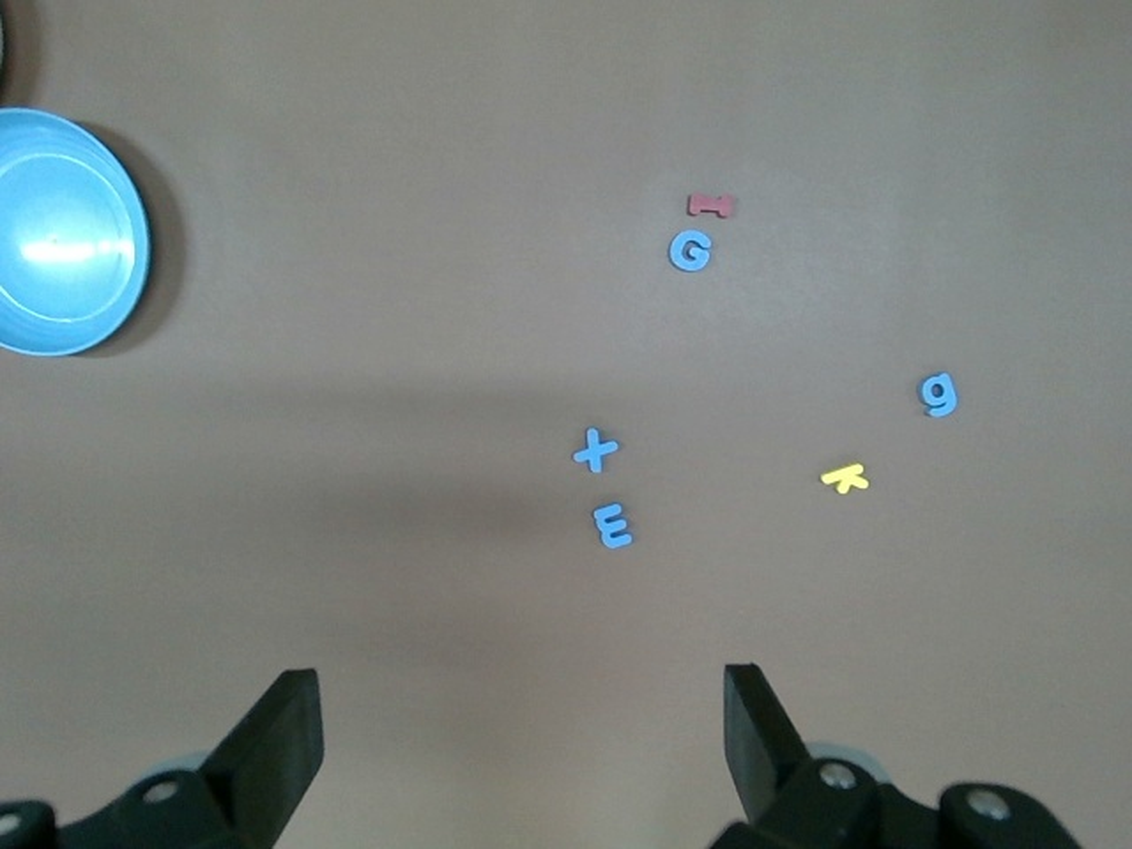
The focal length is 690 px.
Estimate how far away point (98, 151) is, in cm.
55.4
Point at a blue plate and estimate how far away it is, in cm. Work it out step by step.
Location: (73, 216)
Endpoints: (75, 124), (75, 352)
Apparent span = 352 - 124 = 228 px
True span ≈ 18.5 cm
Distance = focal length × true span / apparent span = 690 × 18.5 / 228 = 56.0 cm
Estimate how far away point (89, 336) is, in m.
0.575
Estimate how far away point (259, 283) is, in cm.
57.7
